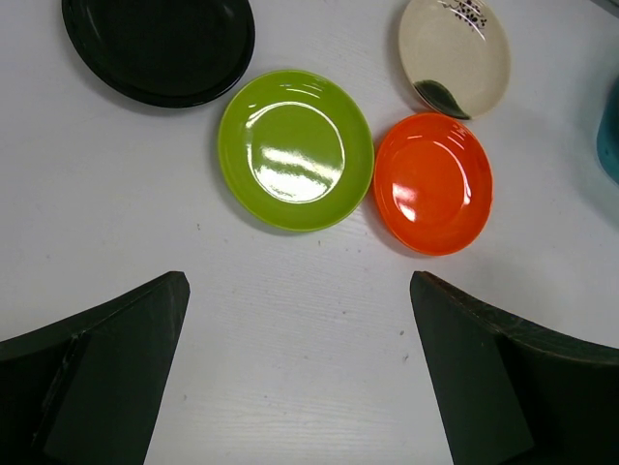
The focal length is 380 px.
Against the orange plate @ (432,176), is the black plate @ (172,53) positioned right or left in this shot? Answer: left
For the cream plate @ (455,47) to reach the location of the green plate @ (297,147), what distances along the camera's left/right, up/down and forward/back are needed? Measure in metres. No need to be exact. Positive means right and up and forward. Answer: (-0.18, -0.13, -0.07)
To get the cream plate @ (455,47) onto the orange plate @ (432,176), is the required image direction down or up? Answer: down
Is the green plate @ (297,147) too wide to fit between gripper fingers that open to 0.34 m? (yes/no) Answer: no
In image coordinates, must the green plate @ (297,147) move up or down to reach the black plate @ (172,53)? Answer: up
